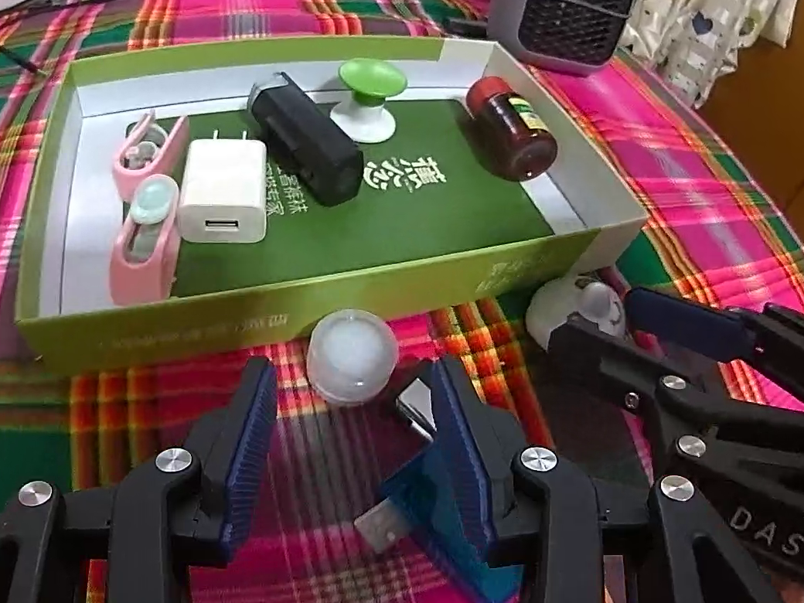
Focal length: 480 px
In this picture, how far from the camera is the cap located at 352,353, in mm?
139 millimeters
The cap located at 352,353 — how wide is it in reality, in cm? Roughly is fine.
3 centimeters
